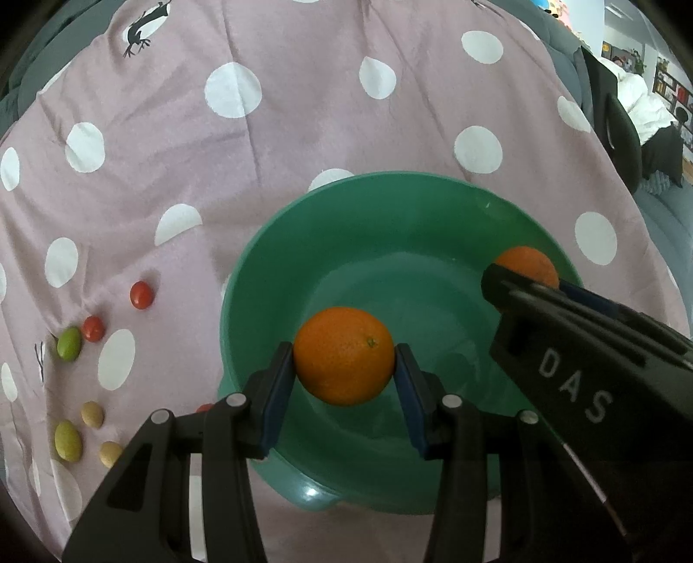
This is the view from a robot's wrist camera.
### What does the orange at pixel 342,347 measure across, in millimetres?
Best guess: 41 millimetres.

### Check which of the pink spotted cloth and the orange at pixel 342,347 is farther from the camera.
the pink spotted cloth

